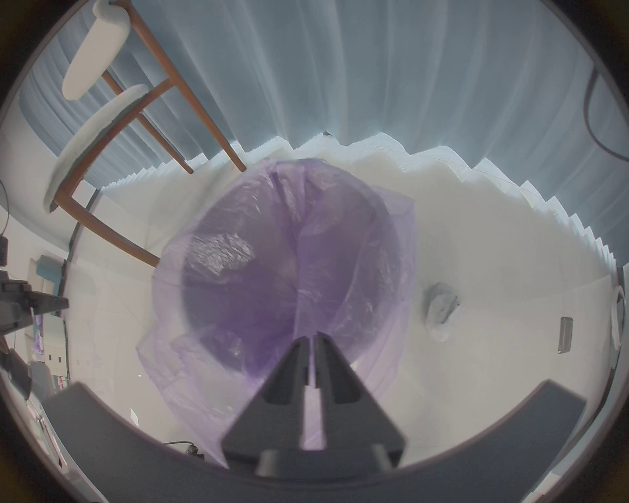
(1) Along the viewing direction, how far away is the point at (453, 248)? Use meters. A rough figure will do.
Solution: Estimated at 0.33 m.
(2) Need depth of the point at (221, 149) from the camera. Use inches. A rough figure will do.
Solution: About 24 in.
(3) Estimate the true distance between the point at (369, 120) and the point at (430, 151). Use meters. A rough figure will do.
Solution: Somewhere around 0.24 m.
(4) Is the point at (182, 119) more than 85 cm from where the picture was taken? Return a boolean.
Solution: false
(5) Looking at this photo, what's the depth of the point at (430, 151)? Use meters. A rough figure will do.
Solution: 0.44 m or so.
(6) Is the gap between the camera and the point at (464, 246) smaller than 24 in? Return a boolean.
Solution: true
